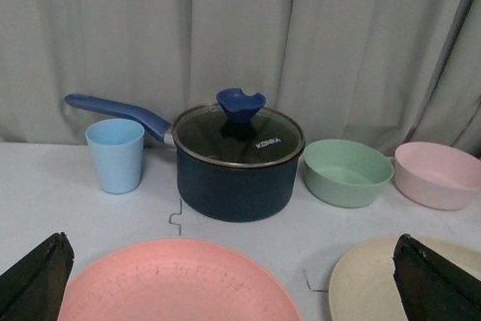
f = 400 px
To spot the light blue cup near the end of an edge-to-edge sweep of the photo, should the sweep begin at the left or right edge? right
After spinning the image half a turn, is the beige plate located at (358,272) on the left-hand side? yes
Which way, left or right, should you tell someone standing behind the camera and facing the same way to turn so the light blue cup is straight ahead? left
